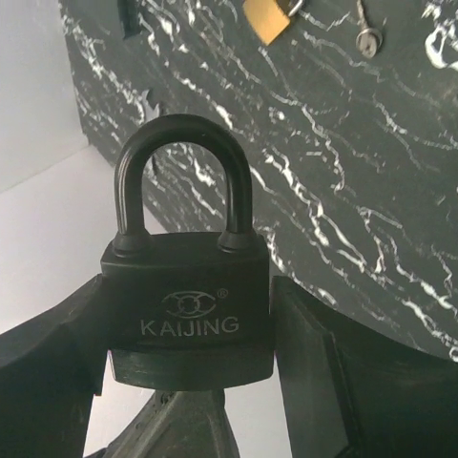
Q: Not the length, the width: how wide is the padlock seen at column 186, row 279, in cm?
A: 5 centimeters
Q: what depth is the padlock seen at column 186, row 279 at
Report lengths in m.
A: 0.13 meters
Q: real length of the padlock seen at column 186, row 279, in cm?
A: 9 centimeters
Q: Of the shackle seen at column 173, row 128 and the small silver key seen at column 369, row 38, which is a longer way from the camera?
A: the small silver key
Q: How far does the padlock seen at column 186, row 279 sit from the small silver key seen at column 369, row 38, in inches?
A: 9 inches
